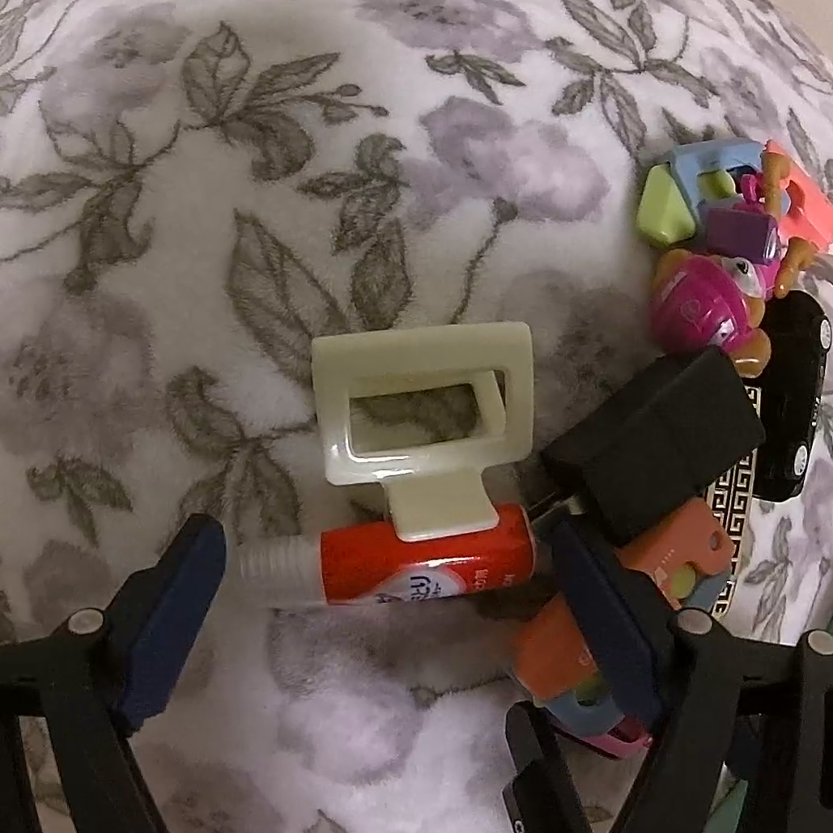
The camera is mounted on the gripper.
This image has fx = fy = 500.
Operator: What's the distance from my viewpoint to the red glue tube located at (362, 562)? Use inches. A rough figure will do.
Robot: 4
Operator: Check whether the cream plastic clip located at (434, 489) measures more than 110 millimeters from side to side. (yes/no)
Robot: No
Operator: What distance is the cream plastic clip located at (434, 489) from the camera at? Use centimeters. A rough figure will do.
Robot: 11
